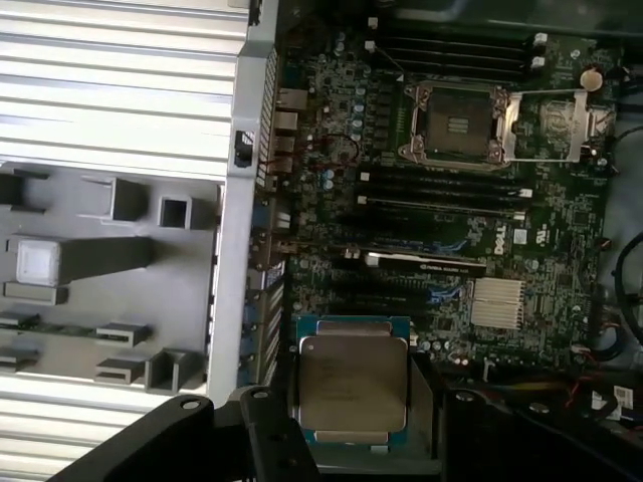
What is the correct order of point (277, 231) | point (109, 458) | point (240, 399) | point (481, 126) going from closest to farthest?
point (109, 458), point (240, 399), point (277, 231), point (481, 126)

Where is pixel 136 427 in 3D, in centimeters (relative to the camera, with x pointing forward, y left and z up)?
(9.0, 4.3, -4.2)

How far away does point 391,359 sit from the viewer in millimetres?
157

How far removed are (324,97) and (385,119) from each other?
0.060 meters

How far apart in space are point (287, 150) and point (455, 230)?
17.0cm

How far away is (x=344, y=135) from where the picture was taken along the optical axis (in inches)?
14.22

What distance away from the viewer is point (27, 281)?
0.821 feet

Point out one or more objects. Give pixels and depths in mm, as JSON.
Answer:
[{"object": "green motherboard", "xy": [563, 230], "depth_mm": 366}, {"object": "thin square silver-faced cpu", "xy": [352, 388], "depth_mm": 157}]

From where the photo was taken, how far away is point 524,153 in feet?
1.189

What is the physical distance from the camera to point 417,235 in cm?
36.7

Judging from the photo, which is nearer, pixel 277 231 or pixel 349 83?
pixel 277 231

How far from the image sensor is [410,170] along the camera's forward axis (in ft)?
1.187

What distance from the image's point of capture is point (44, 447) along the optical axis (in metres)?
0.407

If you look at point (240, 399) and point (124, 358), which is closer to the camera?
point (240, 399)

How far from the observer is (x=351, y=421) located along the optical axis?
15.8 centimetres

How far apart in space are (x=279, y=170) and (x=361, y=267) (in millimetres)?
115

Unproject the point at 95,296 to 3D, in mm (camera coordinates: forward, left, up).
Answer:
(390, 224, -51)

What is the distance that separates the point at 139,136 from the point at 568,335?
45.4 cm
